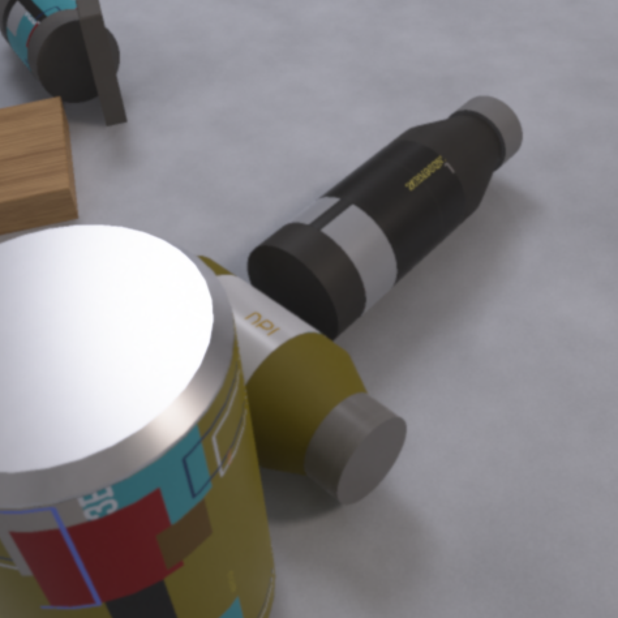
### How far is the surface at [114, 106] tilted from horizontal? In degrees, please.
90°

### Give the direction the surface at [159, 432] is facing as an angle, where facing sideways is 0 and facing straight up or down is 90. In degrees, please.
45°

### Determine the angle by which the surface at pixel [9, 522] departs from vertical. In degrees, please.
0°

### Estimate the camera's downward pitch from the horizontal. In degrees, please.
46°

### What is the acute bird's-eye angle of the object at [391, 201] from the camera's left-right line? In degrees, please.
49°

